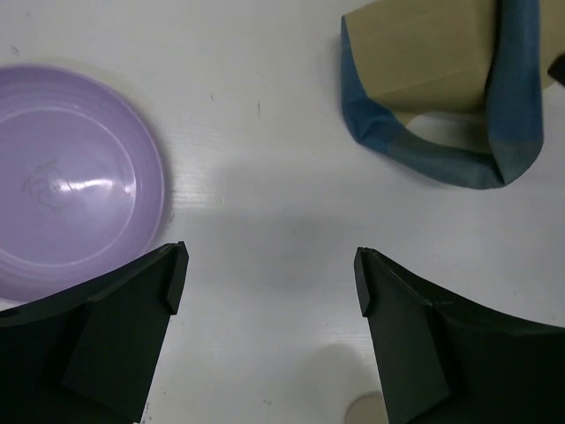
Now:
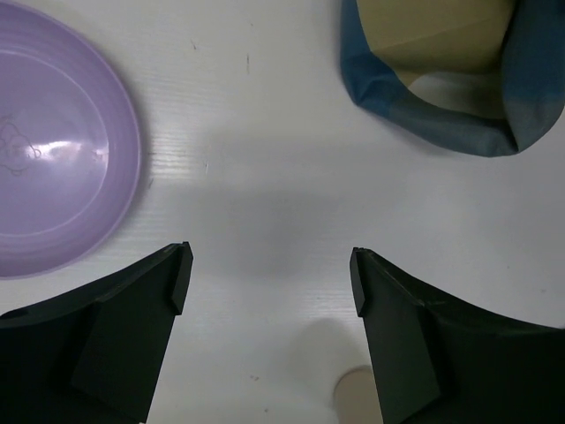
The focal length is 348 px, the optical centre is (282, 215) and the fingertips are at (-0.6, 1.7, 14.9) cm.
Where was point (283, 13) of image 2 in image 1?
[290, 65]
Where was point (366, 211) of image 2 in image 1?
[372, 239]
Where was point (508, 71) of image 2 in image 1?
[491, 112]
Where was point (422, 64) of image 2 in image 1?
[417, 105]
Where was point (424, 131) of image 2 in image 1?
[420, 166]
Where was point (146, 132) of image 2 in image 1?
[169, 173]
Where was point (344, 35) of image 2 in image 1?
[344, 84]
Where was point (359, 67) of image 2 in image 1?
[359, 110]
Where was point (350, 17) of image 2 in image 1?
[348, 69]
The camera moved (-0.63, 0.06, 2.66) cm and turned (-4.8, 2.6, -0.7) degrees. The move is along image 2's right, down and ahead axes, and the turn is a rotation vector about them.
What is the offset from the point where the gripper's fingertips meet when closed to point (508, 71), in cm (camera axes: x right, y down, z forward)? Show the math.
In image 1: (491, 112)
Lens distortion: small
Without the rotation = (491, 112) rotated by (4.8, -2.6, 0.7) degrees = (477, 85)
Disparity in x = 477 - 508 = -31 px
Pixels from centre = 477 - 282 = 195 px
Depth = (focal length * move right - pixels from centre * move ahead) / disparity = (348 * (-0.63) - 195 * 2.66) / (-31) = (-219.24 - 518.7) / (-31) = -737.94 / (-31) = 23.8 cm
Right of the camera ~ 15.7 cm
Down from the camera ~ -10.0 cm
From the fingertips = (right, down, depth) - fingertips = (15.7, -10.0, 23.8) - (-0.6, 1.7, 14.9) = (16.3, -11.7, 8.9) cm
Would closing now pinch that exact spot? no
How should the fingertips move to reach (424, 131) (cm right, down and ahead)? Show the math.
In image 1: (420, 166)
Lens distortion: small
Without the rotation = (420, 166) rotated by (4.8, -2.6, 0.7) degrees = (405, 139)
Disparity in x = 405 - 424 = -19 px
Pixels from centre = 405 - 282 = 123 px
Depth = (focal length * move right - pixels from centre * move ahead) / disparity = (348 * (-0.63) - 123 * 2.66) / (-19) = (-219.24 - 327.18) / (-19) = -546.42 / (-19) = 28.8 cm
Right of the camera = (x - centre x) * depth / focal length = (424 - 282) * 28.8 / 348 = 11.8 cm
Down from the camera = (y - centre y) * depth / focal length = (131 - 215) * 28.8 / 348 = -7.0 cm
From the fingertips = (right, down, depth) - fingertips = (11.8, -7.0, 28.8) - (-0.6, 1.7, 14.9) = (12.4, -8.7, 13.9) cm
Would closing now pinch that exact spot? no
